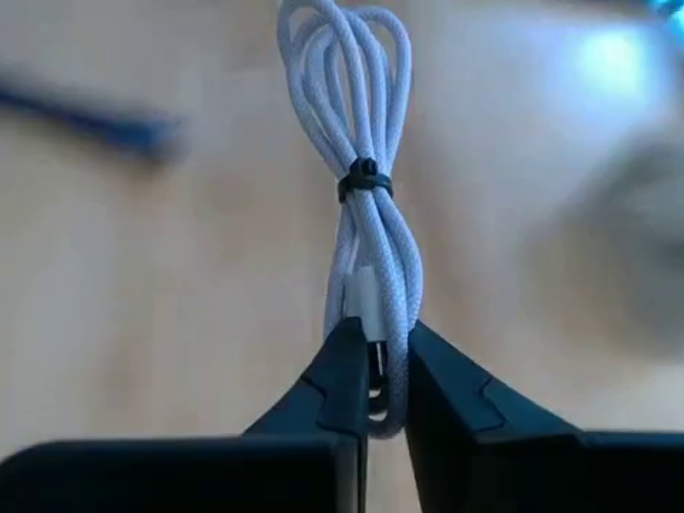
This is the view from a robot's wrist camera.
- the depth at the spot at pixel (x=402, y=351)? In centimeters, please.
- Around 8.8cm.
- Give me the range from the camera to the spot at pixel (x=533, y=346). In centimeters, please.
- I'd say 24.6cm.
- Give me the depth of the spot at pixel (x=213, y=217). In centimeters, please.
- 23.4cm.
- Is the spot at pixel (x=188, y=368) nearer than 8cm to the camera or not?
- nope
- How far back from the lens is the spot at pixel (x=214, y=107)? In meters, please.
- 0.268m from the camera.
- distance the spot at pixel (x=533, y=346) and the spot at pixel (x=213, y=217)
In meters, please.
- About 0.182m.
